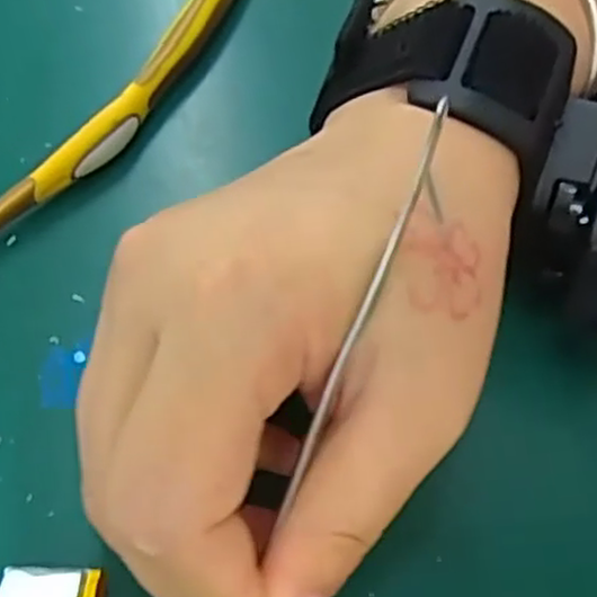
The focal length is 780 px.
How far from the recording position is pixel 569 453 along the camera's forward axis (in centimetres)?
21.0

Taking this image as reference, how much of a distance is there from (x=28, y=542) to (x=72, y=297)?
0.215 feet

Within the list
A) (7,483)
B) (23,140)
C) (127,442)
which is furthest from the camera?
(23,140)

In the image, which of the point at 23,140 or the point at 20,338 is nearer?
the point at 20,338

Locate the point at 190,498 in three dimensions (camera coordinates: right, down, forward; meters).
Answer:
(-0.017, 0.032, 0.123)

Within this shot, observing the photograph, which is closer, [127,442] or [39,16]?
[127,442]

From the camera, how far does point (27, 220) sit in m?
0.218

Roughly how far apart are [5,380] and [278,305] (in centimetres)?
9.8

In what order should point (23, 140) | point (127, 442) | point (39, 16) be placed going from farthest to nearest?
point (39, 16), point (23, 140), point (127, 442)

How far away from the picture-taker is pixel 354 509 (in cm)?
14.6

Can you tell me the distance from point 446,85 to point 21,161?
126mm

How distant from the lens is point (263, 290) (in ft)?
0.426

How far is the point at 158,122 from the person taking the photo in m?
0.238

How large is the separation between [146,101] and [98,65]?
33 mm

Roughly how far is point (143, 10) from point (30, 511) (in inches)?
6.72

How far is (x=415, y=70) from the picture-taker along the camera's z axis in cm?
17.8

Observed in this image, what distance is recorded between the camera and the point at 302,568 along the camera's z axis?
142 mm

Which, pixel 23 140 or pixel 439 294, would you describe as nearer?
pixel 439 294

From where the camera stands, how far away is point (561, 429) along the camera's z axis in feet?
0.694

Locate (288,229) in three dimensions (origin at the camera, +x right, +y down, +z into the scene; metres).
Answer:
(-0.002, -0.012, 0.138)

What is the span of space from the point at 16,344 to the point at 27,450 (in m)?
0.030

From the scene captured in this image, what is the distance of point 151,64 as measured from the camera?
232 millimetres

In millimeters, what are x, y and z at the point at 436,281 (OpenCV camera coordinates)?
(25, -3, 146)
